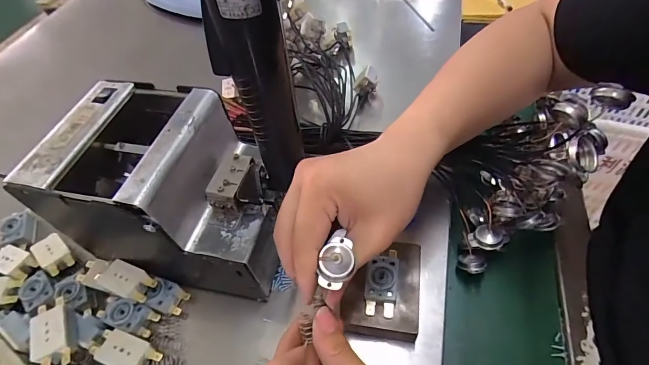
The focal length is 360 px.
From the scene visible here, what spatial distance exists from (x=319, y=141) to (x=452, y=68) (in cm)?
15.7

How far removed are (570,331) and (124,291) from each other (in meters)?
0.395

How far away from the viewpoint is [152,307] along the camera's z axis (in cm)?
33.1

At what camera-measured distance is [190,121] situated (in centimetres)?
28.7

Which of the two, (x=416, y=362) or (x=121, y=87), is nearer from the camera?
(x=416, y=362)

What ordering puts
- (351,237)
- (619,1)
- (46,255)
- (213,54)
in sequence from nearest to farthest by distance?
(213,54) → (351,237) → (619,1) → (46,255)

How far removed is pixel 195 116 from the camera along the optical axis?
0.290 meters

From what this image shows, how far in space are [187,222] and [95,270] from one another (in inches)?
5.52

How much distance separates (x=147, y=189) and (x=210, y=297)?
0.153 metres

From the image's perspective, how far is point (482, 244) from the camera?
0.339 m

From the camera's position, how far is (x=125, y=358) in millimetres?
299

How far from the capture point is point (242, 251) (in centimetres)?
28.1

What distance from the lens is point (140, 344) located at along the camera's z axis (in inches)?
12.03

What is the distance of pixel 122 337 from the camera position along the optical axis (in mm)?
309

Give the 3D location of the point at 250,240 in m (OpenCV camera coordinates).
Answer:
(-0.059, 0.046, 0.287)

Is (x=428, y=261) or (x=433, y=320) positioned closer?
(x=433, y=320)

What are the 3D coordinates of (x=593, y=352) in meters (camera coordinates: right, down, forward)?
(0.226, 0.143, 0.300)

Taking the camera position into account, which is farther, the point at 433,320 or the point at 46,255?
the point at 46,255

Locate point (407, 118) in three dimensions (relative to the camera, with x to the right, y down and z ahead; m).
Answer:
(0.066, -0.051, 0.283)

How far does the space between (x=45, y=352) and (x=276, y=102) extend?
27.2cm

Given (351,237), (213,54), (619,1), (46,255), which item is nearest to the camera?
(213,54)

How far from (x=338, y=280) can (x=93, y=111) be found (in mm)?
253

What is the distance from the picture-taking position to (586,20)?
296 mm
